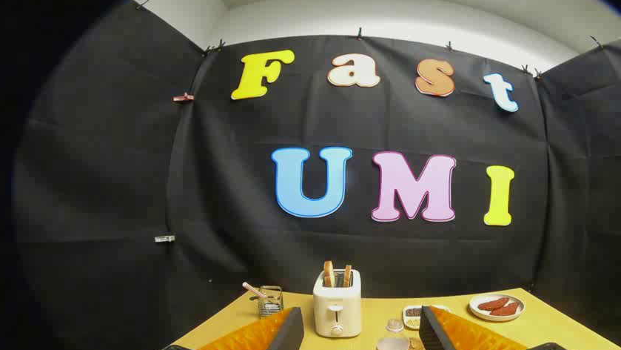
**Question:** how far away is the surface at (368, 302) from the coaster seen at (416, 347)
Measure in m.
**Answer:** 0.320 metres

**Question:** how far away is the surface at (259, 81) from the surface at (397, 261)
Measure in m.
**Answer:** 1.055 metres

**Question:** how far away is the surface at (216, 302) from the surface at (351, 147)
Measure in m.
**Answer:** 0.960 metres

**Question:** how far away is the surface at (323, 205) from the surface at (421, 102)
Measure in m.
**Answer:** 0.649 metres

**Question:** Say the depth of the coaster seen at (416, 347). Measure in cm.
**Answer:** 38.9 centimetres

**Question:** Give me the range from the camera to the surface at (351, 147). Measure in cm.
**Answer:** 93.5 centimetres

